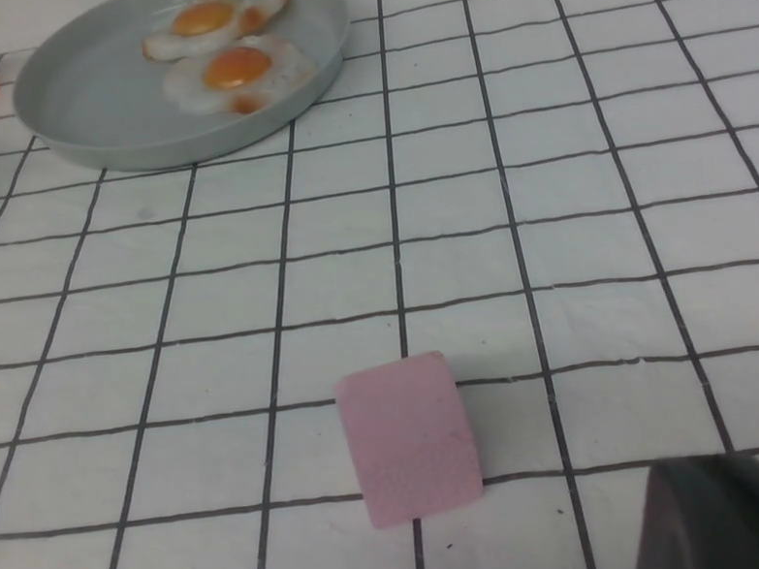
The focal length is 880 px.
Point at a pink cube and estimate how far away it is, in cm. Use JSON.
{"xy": [408, 438], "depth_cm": 24.9}
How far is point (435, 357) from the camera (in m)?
0.265
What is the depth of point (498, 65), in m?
0.450
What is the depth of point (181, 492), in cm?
29.6
